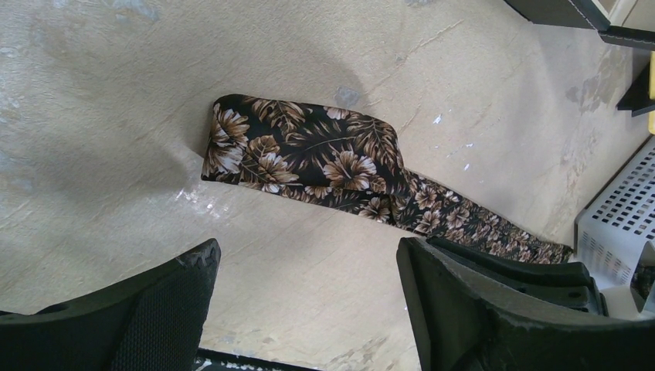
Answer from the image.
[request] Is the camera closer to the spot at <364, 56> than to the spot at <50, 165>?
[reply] no
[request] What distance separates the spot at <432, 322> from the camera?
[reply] 11.5 cm
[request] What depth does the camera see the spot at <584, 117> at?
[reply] 37.0 cm
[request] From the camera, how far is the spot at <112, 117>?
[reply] 13.2 cm
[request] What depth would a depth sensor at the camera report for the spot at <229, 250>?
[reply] 19.4 cm
